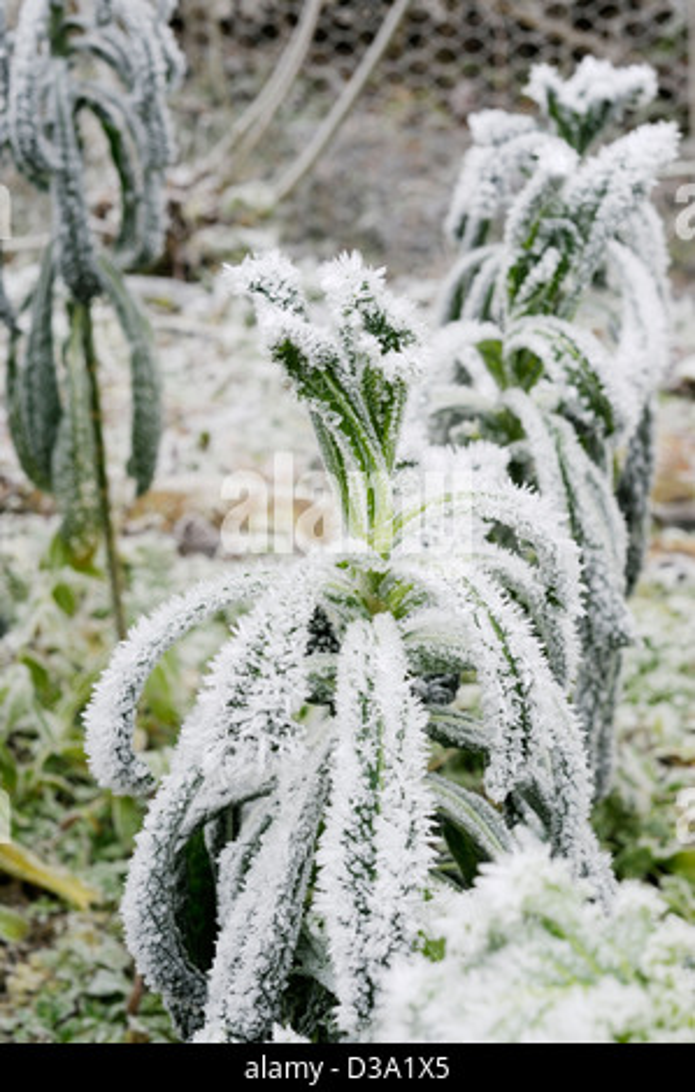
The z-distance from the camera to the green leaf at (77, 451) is 164 centimeters.
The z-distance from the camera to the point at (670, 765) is 171 centimeters.
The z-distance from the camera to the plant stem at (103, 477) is 165 centimeters.
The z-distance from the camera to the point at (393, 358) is 108 centimeters.
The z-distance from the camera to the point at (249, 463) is 228 centimeters.
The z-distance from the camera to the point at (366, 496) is 114 centimeters.
